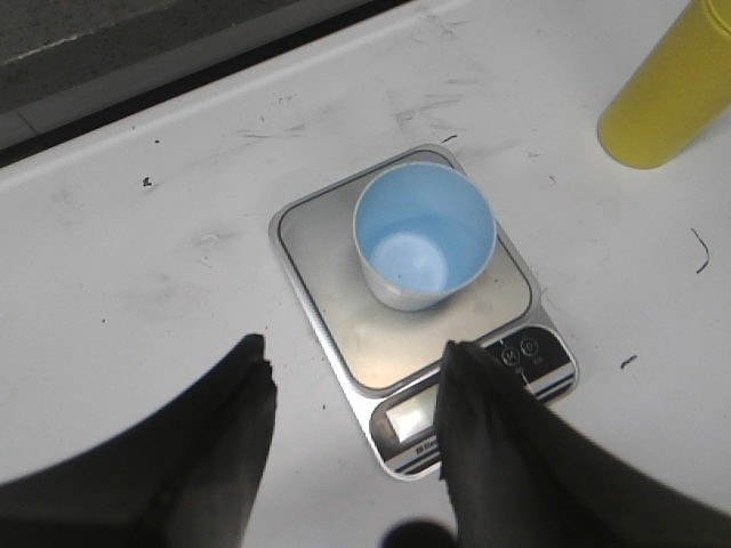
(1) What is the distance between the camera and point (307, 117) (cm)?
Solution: Approx. 45.5 cm
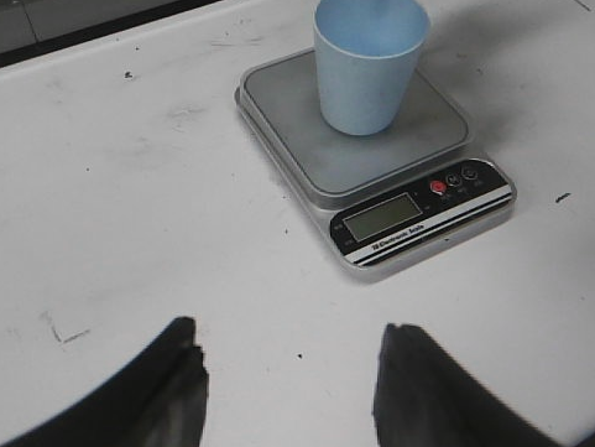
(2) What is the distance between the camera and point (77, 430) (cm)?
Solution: Approx. 7.8 cm
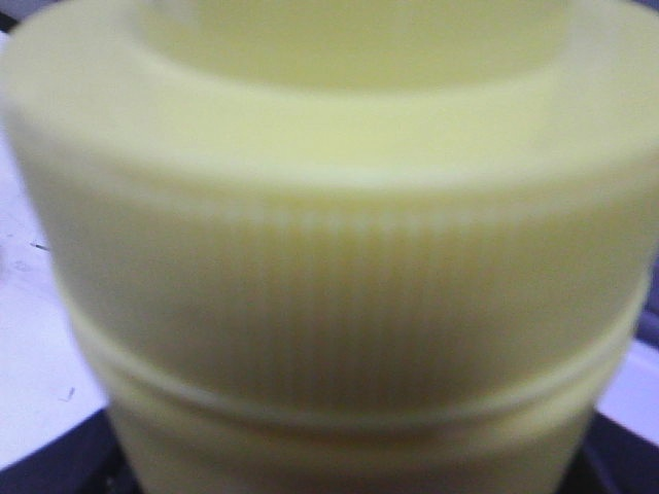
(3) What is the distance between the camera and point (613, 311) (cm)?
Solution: Approx. 28.6 cm
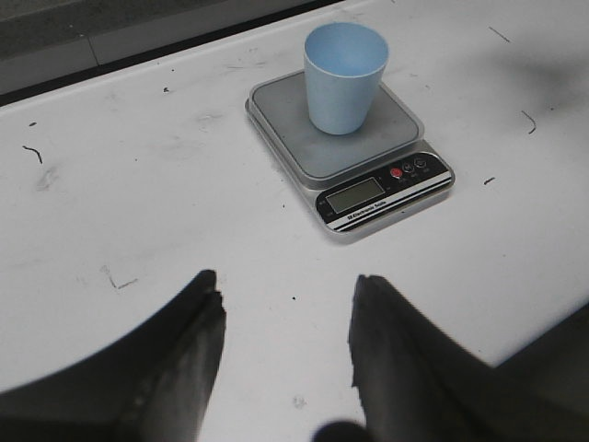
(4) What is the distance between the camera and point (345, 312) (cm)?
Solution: Approx. 37.9 cm
